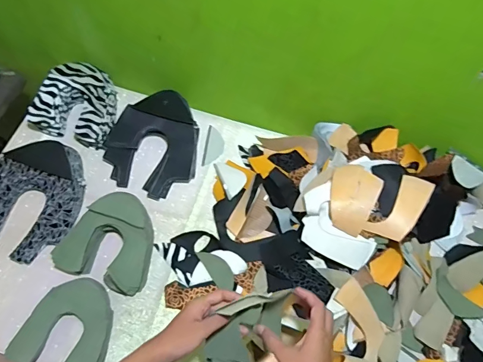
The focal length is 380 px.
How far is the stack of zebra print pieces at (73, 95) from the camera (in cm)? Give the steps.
Endpoints: (39, 85), (115, 123)
Physical span ≈ 18.4 cm
Span in the image = √((115 − 39)² + (123 − 85)²) = 85 px
Distance = focal length × physical span / span in the image = 380 × 18.4 / 85 = 82.3 cm
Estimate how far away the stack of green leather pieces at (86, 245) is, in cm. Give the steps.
Endpoints: (122, 191), (122, 295)
Physical span ≈ 19.5 cm
Span in the image = 295 − 191 = 104 px
Distance = focal length × physical span / span in the image = 380 × 19.5 / 104 = 71.2 cm
